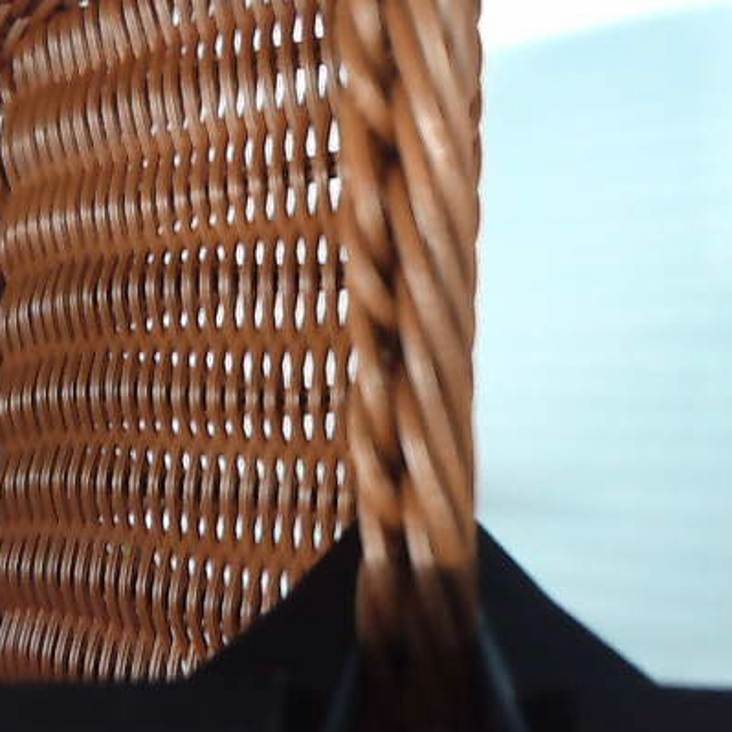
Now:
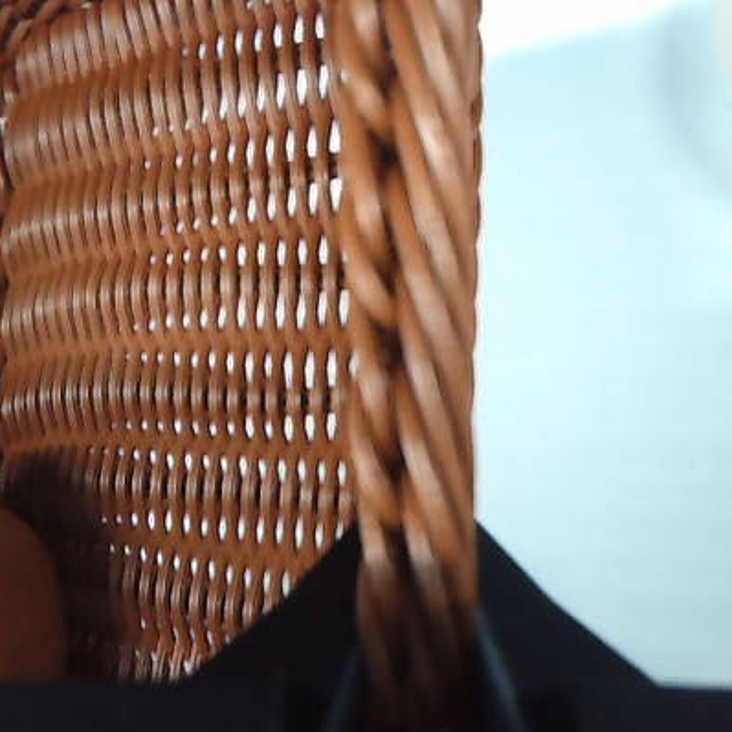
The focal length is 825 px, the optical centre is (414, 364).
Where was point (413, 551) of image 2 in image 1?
moved
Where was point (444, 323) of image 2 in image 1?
moved
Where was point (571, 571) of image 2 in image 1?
out of view
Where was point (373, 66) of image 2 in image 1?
moved
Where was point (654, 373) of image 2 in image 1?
out of view
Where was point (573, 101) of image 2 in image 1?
out of view
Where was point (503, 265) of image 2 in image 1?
out of view
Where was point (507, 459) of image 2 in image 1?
out of view
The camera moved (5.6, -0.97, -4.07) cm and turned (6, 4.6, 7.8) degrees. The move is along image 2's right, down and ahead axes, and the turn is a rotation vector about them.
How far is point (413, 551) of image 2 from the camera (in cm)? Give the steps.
In image 1: it moved, so can't triangulate
Estimated depth ≈ 9.1 cm
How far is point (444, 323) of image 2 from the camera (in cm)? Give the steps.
In image 1: it moved, so can't triangulate
Estimated depth ≈ 8.9 cm
